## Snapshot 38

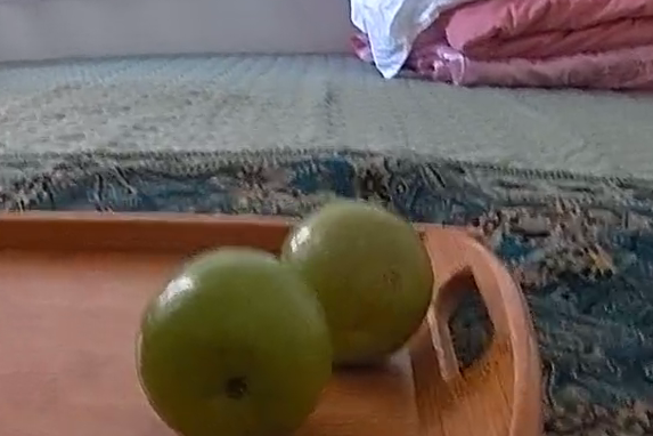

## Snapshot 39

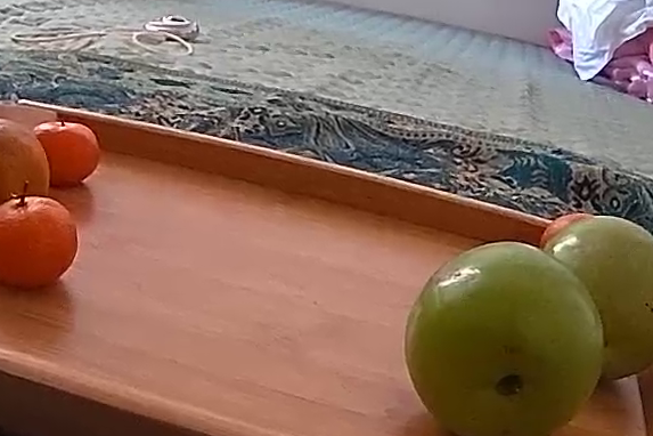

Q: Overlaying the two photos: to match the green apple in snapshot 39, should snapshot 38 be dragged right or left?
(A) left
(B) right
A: (B) right
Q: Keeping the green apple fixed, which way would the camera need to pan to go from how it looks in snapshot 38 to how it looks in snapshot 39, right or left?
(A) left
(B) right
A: (A) left
